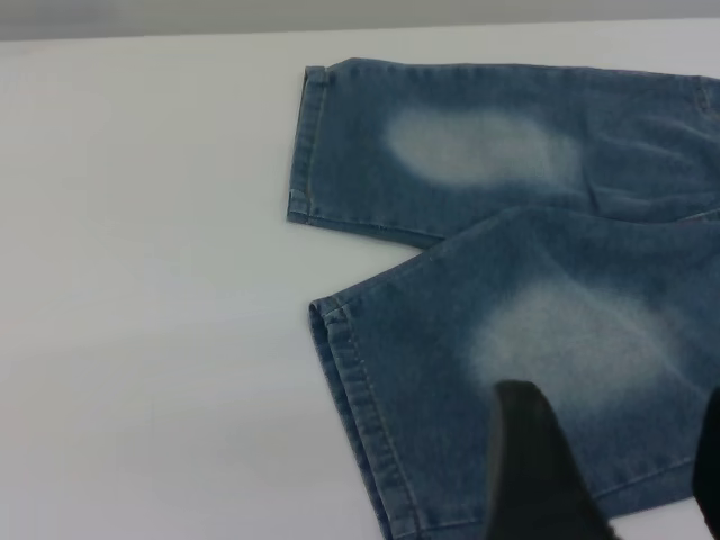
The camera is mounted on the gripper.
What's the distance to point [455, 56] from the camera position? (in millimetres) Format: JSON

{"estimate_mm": 702}

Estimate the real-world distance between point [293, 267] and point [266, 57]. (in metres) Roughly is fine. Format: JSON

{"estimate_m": 0.26}

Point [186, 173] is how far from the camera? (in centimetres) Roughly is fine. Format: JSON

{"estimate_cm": 59}

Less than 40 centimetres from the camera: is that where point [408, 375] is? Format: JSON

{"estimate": false}

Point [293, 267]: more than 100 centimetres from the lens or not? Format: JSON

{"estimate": false}

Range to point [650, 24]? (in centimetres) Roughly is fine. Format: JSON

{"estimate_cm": 75}

